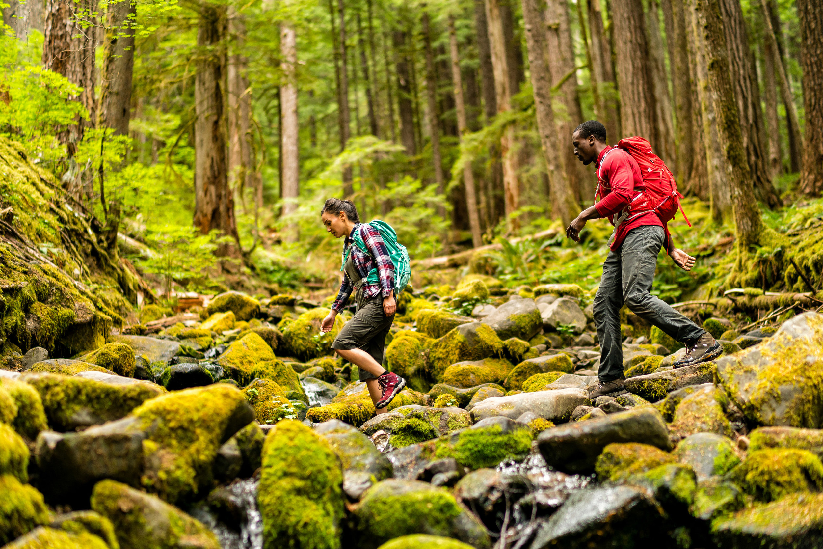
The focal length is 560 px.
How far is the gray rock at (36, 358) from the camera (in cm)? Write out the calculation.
Opposite edges: (21, 365), (48, 351)
Real size ≈ 27.0 cm
Size in pixels = √((48 − 21)² + (365 − 351)²) = 30 px
Depth = focal length × real size / size in pixels = 560 × 27.0 / 30 = 504.0 cm
